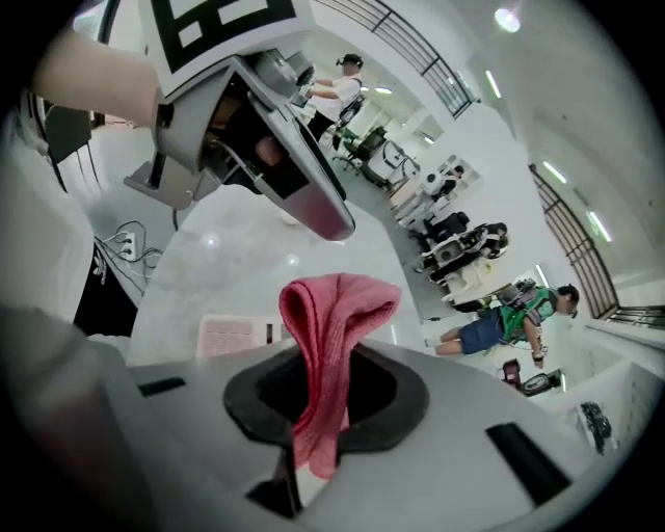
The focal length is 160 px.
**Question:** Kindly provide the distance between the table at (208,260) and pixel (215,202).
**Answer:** They're about 149 millimeters apart.

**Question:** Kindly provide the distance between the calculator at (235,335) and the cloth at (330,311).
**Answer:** They're about 178 millimeters apart.

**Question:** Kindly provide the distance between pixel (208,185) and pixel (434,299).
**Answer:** They're about 2975 millimeters apart.

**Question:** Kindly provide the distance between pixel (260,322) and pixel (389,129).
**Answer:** They're about 5722 millimeters apart.

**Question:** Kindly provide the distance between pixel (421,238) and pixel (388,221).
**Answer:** They're about 1085 millimeters apart.

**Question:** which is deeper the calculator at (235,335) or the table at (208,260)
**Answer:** That would be the table.

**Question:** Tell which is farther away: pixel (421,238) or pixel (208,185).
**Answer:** Pixel (421,238) lies farther out.

